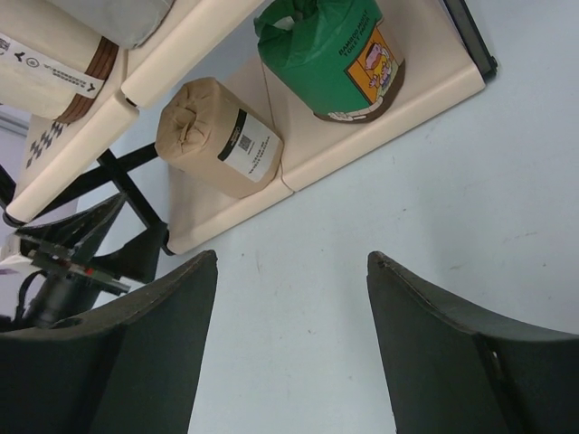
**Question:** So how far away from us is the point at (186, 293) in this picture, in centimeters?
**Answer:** Close to 10.8 centimeters.

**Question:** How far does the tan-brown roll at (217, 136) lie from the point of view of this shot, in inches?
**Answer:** The camera is 14.2 inches from the tan-brown roll at (217, 136).

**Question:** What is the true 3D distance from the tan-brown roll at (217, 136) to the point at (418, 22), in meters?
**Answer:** Somewhere around 0.238 meters.

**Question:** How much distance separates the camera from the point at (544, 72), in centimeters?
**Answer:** Looks like 30.2 centimeters.

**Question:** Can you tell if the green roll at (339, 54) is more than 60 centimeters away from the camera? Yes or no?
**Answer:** no

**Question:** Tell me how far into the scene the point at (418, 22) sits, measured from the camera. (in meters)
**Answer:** It's about 0.362 meters away.

